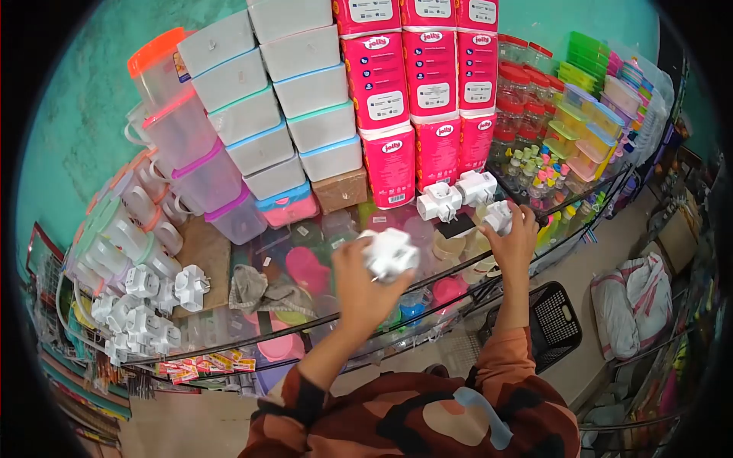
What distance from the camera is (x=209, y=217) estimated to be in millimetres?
377

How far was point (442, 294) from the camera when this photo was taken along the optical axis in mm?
723

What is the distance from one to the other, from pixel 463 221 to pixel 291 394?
45.1 cm

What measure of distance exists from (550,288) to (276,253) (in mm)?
1393

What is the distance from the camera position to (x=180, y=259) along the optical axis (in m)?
0.44

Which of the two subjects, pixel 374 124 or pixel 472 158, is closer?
pixel 374 124

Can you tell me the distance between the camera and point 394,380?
351 millimetres

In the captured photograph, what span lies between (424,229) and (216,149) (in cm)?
43.3

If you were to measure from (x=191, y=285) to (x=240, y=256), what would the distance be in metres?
0.34

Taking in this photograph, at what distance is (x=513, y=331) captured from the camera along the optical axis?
1.033 ft

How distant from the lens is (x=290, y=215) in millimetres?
450

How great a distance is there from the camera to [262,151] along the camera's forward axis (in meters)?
0.34

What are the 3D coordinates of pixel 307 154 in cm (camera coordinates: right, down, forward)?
(-12.2, -14.4, 38.5)

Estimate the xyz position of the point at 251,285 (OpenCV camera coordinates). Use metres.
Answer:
(-0.222, 0.089, 0.369)

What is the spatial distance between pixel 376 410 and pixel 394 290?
0.18 m

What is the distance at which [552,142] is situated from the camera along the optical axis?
55.1 cm

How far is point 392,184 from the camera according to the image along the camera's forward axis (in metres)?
0.46

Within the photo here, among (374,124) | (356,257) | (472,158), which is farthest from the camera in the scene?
(472,158)

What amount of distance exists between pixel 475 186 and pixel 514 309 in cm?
26.3

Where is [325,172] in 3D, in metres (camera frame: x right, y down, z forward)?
(-0.096, -0.120, 0.423)

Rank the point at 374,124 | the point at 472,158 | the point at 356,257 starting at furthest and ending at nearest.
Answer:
the point at 472,158, the point at 374,124, the point at 356,257

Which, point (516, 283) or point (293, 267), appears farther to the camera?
point (293, 267)
